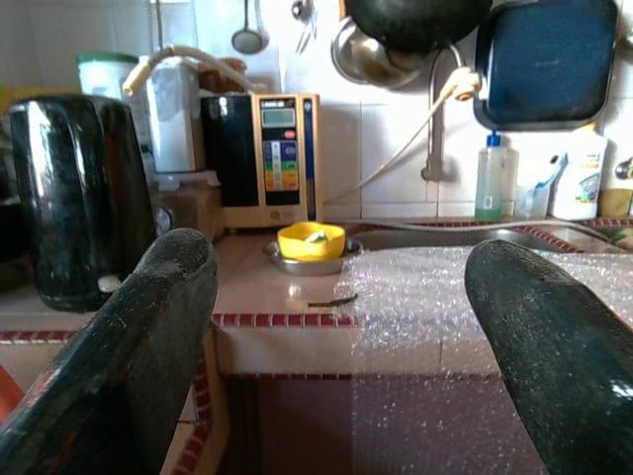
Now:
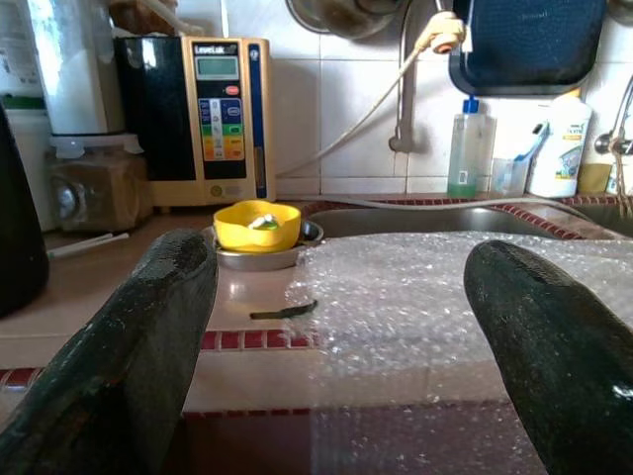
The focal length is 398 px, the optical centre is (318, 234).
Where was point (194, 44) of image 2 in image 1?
[261, 100]
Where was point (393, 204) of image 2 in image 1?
[424, 226]
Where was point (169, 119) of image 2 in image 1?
[240, 158]
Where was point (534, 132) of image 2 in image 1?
[551, 162]
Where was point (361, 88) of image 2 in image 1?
[396, 128]
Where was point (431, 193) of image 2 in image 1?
[460, 217]
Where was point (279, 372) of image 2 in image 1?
[329, 345]
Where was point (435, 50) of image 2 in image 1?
[457, 98]
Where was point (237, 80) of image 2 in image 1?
[294, 127]
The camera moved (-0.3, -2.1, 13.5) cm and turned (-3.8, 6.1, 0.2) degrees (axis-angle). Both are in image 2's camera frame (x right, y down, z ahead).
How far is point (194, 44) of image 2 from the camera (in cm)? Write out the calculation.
In image 1: (261, 100)
Lens distortion: small
Corrected for the turn = (261, 100) rotated by (3.8, -6.1, -0.2) degrees = (214, 67)
Parallax in y = 67 − 44 = 23 px
Pixels from centre = 67 − 234 = -167 px
Depth = (focal length × move down − pixels from centre × move ahead) / parallax = (398 × (-2.1) − (-167) × 13.5) / 23 = (-835.8 − (-2254.5)) / 23 = 1418.7 / 23 = 61.7 cm
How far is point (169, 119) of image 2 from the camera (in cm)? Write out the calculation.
In image 1: (240, 158)
Lens distortion: small
Corrected for the turn = (240, 158) rotated by (3.8, -6.1, -0.2) degrees = (193, 128)
Parallax in x = 193 − 169 = 24 px
Pixels from centre = 193 − 318 = -125 px
Depth = (focal length × move right − pixels from centre × move ahead) / parallax = (398 × (-0.3) − (-125) × 13.5) / 24 = (-119.4 − (-1687.5)) / 24 = 1568.1 / 24 = 65.3 cm
